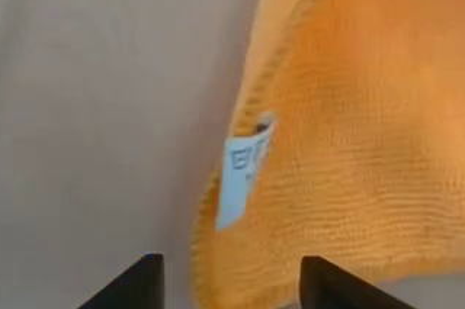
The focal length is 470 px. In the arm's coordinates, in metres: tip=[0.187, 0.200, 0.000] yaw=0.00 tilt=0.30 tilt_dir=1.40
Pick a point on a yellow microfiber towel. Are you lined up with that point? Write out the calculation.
Yellow microfiber towel: at (455, 61)
Where the gripper would land: (238, 267)
Error right in the image: about 0.058 m
Error up in the image: about 0.054 m
Image right, in the arm's axes = (cos(yaw), sin(yaw)) = (cos(0.00), sin(0.00)) = (1.000, 0.000)
Image up, in the arm's axes = (-sin(yaw), cos(yaw)) = (0.000, 1.000)
Move = error right * image right + error up * image up = 0.058 * (1.000, 0.000) + 0.054 * (0.000, 1.000) = (0.058, 0.054) m
Target = tip + move = (0.187, 0.200) + (0.058, 0.054) = (0.245, 0.254) m
Distance to move = sqrt(0.058^2 + 0.054^2) = 0.079 m
Lined up (within 0.02 m)? 0.079 >= 0.02, so no
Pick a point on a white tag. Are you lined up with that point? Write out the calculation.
White tag: at (246, 148)
Where the gripper would land: (238, 267)
Error right in the image: about 0.001 m
Error up in the image: about 0.030 m
Image right, in the arm's axes = (cos(yaw), sin(yaw)) = (cos(0.00), sin(0.00)) = (1.000, 0.000)
Image up, in the arm's axes = (-sin(yaw), cos(yaw)) = (0.000, 1.000)
Move = error right * image right + error up * image up = 0.001 * (1.000, 0.000) + 0.030 * (0.000, 1.000) = (0.001, 0.030) m
Target = tip + move = (0.187, 0.200) + (0.001, 0.030) = (0.188, 0.230) m
Distance to move = sqrt(0.001^2 + 0.030^2) = 0.030 m
Lined up (within 0.02 m)? 0.030 >= 0.02, so no
